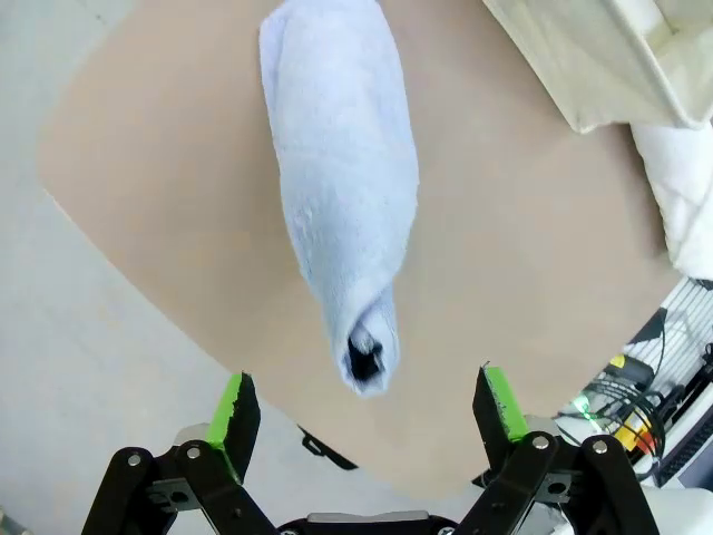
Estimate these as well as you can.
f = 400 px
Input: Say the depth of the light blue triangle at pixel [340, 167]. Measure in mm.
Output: 177 mm
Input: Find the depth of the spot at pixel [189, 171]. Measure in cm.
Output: 28.5 cm
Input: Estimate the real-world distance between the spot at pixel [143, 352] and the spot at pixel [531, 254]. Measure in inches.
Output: 50.4 in
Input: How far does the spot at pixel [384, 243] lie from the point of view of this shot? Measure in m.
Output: 0.167 m
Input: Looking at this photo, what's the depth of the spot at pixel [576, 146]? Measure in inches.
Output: 12.8 in
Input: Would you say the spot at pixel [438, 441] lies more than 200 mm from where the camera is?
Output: Yes
